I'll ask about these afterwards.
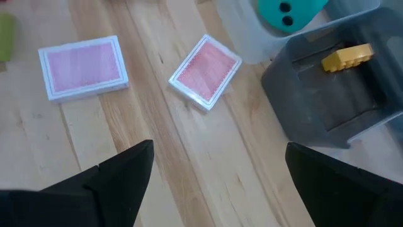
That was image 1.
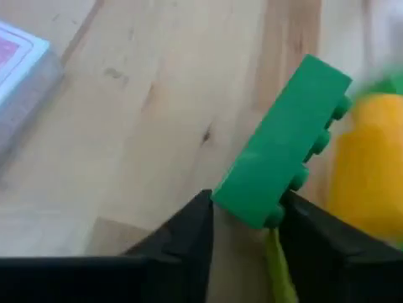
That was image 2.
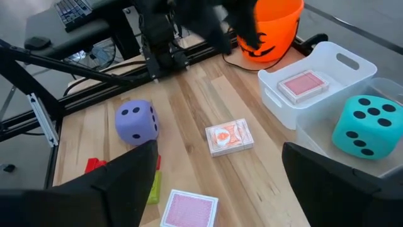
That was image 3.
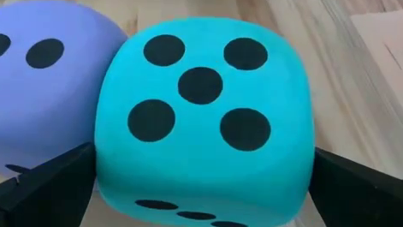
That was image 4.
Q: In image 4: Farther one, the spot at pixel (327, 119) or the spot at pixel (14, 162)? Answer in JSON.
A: {"result": "spot at pixel (327, 119)"}
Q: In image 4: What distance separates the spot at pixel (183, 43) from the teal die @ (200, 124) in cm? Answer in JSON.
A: {"result_cm": 3.5}
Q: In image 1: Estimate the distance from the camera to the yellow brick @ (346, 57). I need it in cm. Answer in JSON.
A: {"result_cm": 30.1}
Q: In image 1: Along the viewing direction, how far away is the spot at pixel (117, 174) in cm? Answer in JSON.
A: {"result_cm": 7.0}
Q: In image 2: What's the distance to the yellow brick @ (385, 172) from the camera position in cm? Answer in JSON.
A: {"result_cm": 9.8}
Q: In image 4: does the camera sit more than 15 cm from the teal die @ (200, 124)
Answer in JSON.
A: {"result": false}
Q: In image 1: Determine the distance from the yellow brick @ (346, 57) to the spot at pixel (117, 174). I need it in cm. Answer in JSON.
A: {"result_cm": 35.2}
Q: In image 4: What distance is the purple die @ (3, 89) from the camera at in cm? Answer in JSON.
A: {"result_cm": 10.5}
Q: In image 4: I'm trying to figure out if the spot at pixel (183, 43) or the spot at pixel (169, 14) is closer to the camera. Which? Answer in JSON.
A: {"result": "spot at pixel (183, 43)"}
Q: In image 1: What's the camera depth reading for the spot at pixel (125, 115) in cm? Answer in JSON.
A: {"result_cm": 26.2}
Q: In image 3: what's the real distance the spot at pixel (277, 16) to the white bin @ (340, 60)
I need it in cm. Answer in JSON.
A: {"result_cm": 22.2}
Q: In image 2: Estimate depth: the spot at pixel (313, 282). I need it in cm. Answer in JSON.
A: {"result_cm": 7.0}
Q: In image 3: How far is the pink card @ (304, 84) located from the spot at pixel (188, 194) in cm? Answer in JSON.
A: {"result_cm": 36.2}
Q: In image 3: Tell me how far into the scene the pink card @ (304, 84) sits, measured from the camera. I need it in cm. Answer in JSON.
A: {"result_cm": 48.1}
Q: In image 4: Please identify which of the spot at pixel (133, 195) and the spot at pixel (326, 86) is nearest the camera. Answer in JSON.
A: {"result": "spot at pixel (133, 195)"}
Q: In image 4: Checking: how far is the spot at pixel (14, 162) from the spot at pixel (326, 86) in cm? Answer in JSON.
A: {"result_cm": 19.7}
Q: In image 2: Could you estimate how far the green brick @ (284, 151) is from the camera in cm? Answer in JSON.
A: {"result_cm": 9.0}
